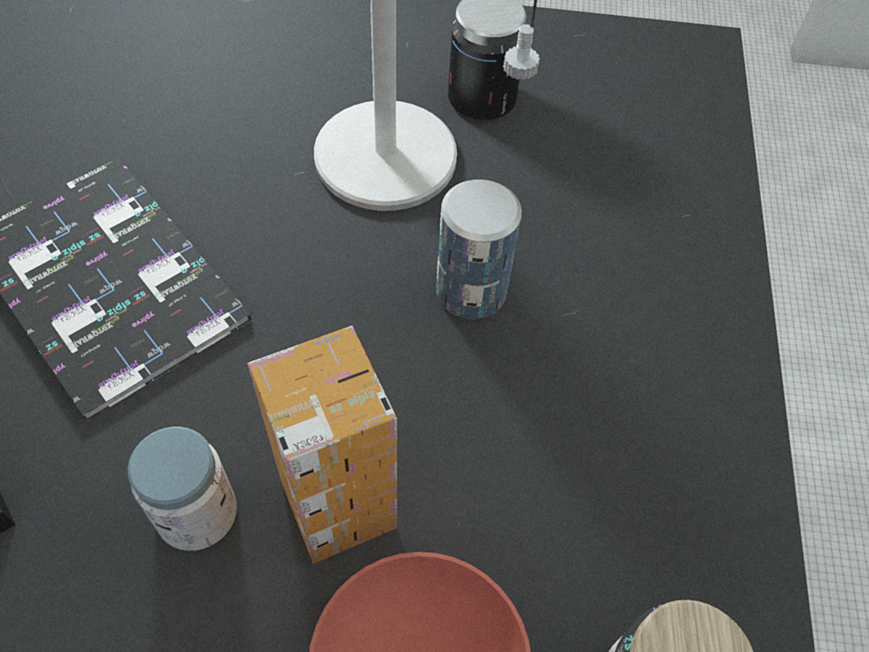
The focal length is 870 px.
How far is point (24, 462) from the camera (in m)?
0.704
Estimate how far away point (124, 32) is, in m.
0.988
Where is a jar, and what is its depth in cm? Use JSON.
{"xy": [484, 57], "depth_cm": 85.6}
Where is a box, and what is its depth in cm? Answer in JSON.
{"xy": [331, 440], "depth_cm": 51.2}
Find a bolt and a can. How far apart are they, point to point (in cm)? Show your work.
Bolt: at (522, 56), depth ~ 71.6 cm
Can: at (476, 248), depth ~ 70.2 cm
Gap across the image ~ 16.4 cm
Depth gap = 71.6 - 70.2 = 1.4 cm
Total distance = sqrt(gap across the image**2 + depth gap**2) = sqrt(16.4**2 + 1.4**2) = 16.5 cm
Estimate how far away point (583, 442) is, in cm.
73.2
